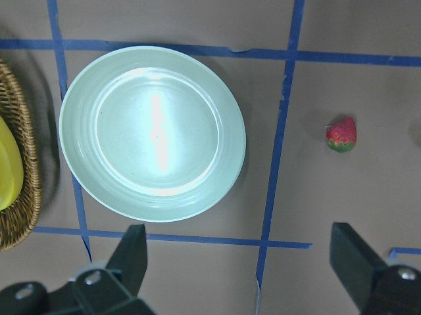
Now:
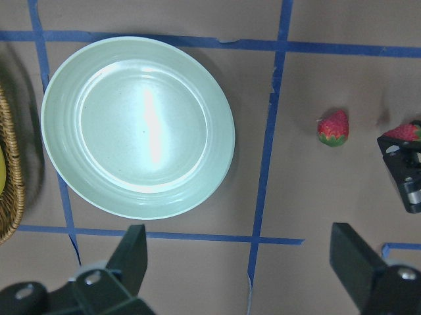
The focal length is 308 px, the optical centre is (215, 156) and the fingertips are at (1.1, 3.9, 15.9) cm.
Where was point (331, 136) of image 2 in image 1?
[339, 142]
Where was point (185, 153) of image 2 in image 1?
[196, 157]
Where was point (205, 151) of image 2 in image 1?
[216, 156]
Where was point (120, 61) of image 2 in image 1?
[135, 69]
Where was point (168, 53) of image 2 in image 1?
[182, 61]
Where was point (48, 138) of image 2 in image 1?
[65, 142]
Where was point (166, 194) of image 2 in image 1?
[177, 198]
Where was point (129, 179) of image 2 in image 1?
[142, 182]
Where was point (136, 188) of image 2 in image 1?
[148, 191]
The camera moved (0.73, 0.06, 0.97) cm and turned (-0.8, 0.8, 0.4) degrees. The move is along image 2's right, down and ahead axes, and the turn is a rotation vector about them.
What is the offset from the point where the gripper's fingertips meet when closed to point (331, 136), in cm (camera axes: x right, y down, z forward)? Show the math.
In image 1: (339, 142)
Lens distortion: small
Corrected for the turn = (339, 142) rotated by (0.8, -0.8, -0.4) degrees = (334, 137)
Shift in x = 334 - 331 = 3 px, too small to triangulate
Estimated depth ~ 30.6 cm
Right of the camera = (x - centre x) * depth / focal length = (331 - 215) * 30.6 / 308 = 11.5 cm
Down from the camera = (y - centre y) * depth / focal length = (136 - 156) * 30.6 / 308 = -2.0 cm
From the fingertips = (right, down, depth) - fingertips = (11.5, -2.0, 30.6) - (1.1, 3.9, 15.9) = (10.4, -5.9, 14.7) cm
Would closing now pinch that exact spot? no
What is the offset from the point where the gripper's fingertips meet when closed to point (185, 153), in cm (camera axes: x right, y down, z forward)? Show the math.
In image 1: (196, 157)
Lens distortion: small
Corrected for the turn = (196, 157) rotated by (0.8, -0.8, -0.4) degrees = (192, 153)
Shift in x = 192 - 185 = 7 px, too small to triangulate
Estimated depth ~ 34.0 cm
Right of the camera = (x - centre x) * depth / focal length = (185 - 215) * 34.0 / 308 = -3.3 cm
Down from the camera = (y - centre y) * depth / focal length = (153 - 156) * 34.0 / 308 = -0.3 cm
From the fingertips = (right, down, depth) - fingertips = (-3.3, -0.3, 34.0) - (1.1, 3.9, 15.9) = (-4.4, -4.2, 18.1) cm
Would closing now pinch that exact spot? no
